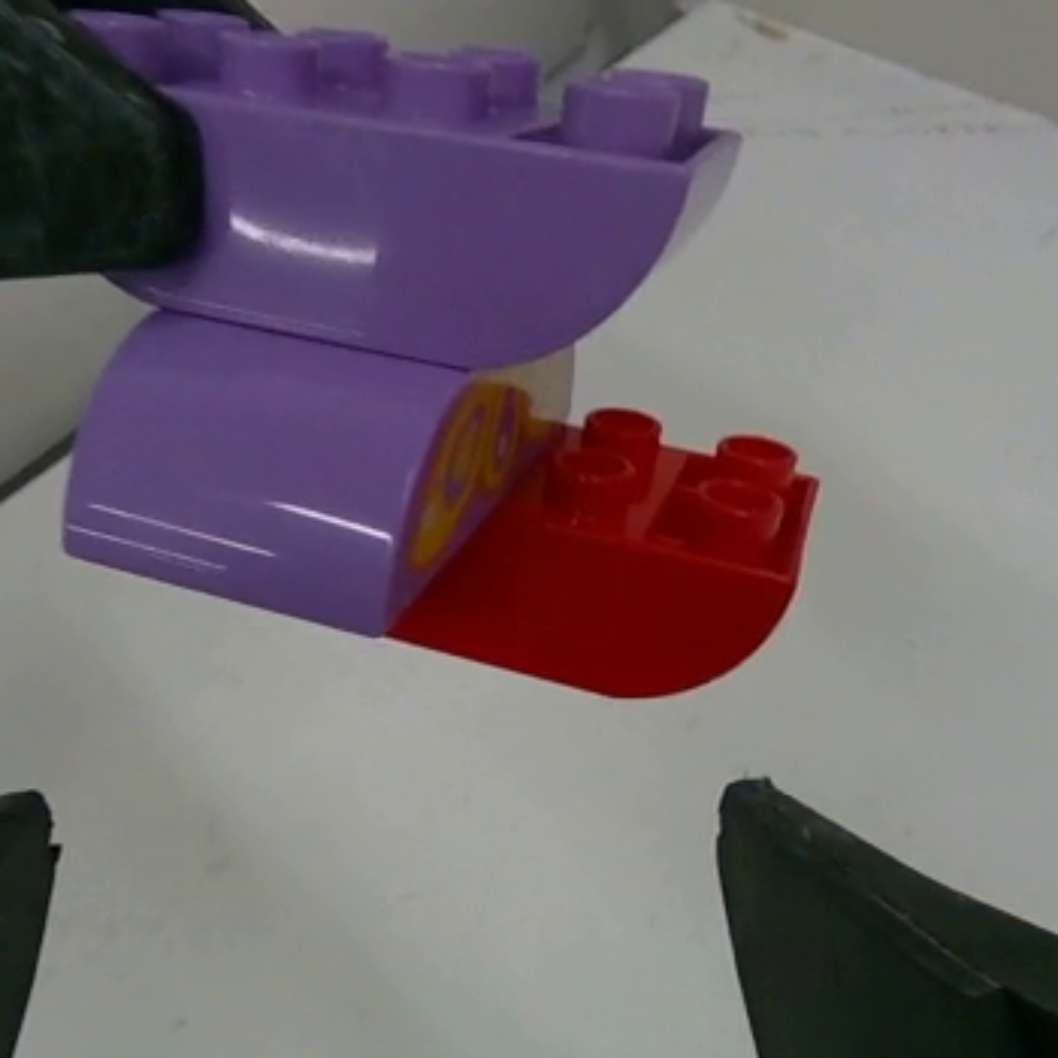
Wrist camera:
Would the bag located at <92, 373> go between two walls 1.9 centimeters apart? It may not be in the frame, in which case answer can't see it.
can't see it

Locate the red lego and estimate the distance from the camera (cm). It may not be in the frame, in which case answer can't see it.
<657, 551>, 11.9 centimeters

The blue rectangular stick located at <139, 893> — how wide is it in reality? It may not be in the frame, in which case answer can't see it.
can't see it

